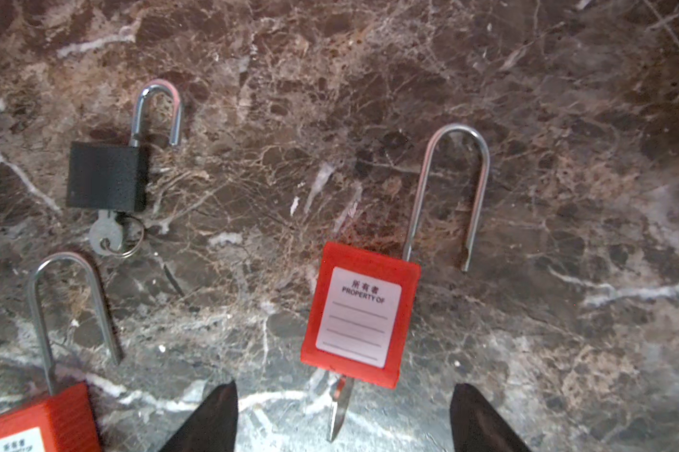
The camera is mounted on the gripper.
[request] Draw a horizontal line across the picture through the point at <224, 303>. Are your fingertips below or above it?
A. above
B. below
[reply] B. below
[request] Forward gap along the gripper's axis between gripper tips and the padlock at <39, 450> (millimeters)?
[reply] 20 millimeters
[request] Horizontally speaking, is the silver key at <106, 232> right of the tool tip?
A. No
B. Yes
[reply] A. No
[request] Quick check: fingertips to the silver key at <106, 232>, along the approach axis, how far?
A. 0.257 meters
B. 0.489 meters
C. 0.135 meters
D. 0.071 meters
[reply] D. 0.071 meters
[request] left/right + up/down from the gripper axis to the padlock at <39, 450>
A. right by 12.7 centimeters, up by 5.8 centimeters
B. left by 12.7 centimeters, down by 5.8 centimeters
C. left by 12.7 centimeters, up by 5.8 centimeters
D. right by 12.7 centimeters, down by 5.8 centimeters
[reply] B. left by 12.7 centimeters, down by 5.8 centimeters
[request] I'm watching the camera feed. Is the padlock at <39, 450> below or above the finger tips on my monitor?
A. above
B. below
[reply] B. below
